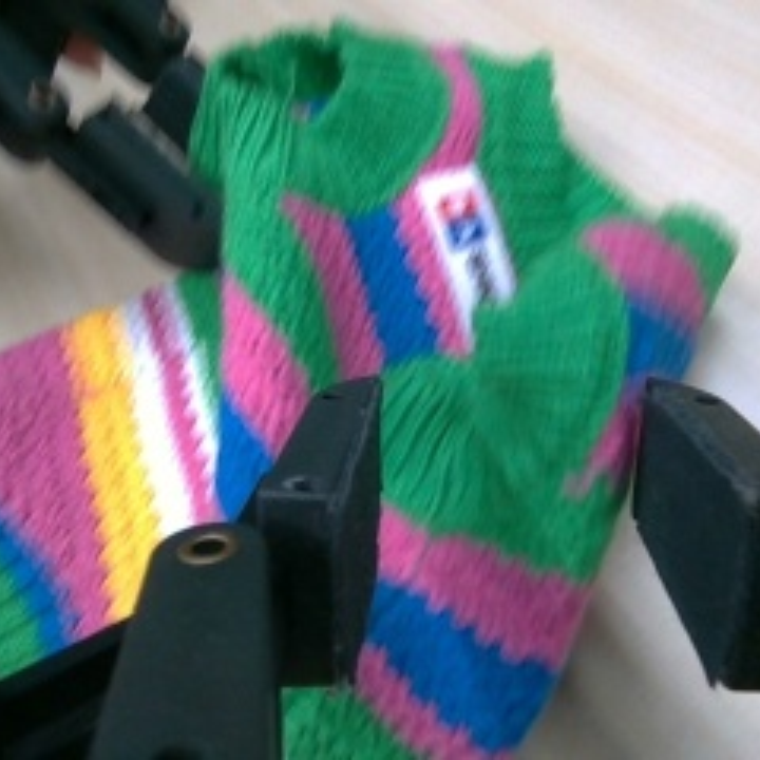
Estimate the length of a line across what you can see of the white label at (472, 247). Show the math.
True span ≈ 1.5 cm
Endpoints: (442, 258), (502, 238)
Span in pixels = sqrt((502 - 442)^2 + (258 - 238)^2) = 63 px
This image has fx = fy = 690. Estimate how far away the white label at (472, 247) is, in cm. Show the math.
Distance from the camera = focal length * true span / span in pixels = 690 * 1.5 / 63 = 16.4 cm
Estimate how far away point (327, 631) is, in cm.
7.0
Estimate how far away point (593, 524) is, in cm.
10.5
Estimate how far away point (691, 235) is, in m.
0.144
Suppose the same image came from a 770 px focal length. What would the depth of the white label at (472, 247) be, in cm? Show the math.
Distance from the camera = focal length * true span / span in pixels = 770 * 1.5 / 63 = 18.3 cm
